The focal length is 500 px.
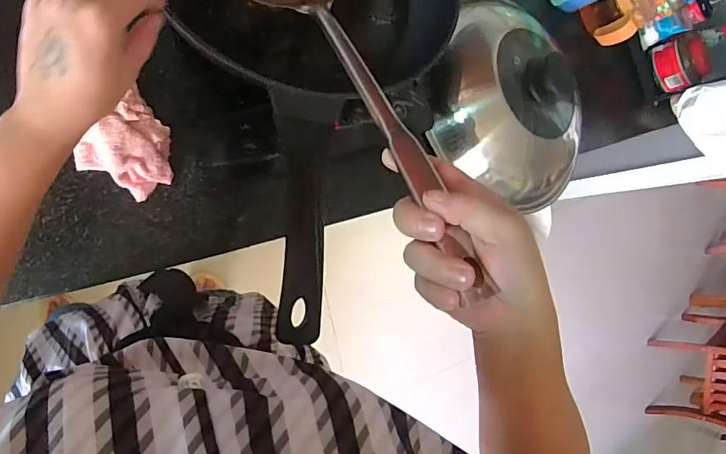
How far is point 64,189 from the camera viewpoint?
18.09 inches

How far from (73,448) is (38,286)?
1.118 feet

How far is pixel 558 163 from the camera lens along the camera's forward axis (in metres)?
0.754

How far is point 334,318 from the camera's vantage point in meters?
1.398

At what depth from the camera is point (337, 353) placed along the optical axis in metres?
1.445

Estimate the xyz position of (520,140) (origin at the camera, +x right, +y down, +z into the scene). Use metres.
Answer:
(0.241, -0.125, 0.719)

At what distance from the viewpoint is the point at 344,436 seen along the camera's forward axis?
0.786ft

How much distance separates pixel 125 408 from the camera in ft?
0.671

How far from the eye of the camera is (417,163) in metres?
0.337

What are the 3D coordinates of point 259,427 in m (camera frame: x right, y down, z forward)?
(-0.047, 0.100, 0.232)

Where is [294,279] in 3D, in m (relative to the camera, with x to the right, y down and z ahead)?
(-0.052, 0.040, 0.383)

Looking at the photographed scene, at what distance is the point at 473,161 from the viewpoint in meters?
0.708

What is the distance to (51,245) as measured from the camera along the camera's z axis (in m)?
0.449
